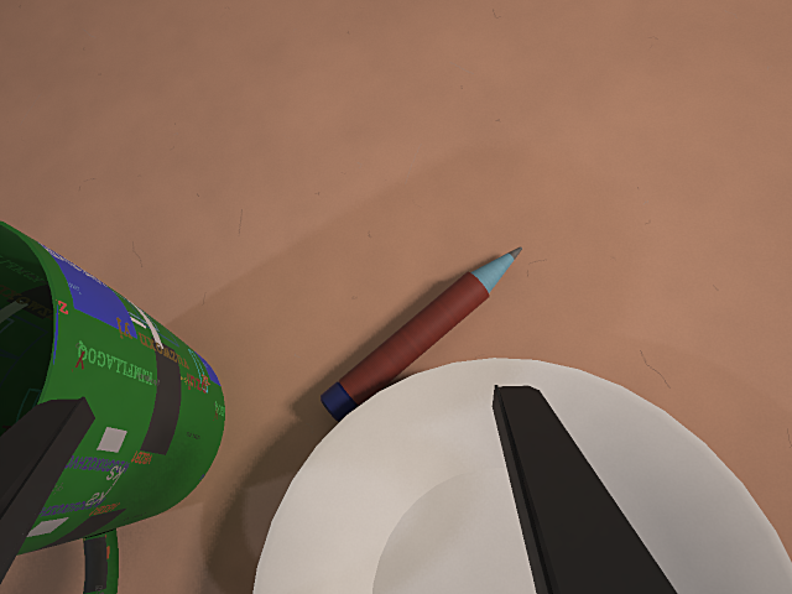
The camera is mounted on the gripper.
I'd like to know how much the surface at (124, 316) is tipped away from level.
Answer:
86°
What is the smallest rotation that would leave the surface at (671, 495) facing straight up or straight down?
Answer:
30°
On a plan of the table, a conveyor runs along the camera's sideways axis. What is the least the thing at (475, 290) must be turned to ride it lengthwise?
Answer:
39°
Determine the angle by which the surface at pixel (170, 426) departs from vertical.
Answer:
6°
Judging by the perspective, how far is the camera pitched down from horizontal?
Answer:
67°
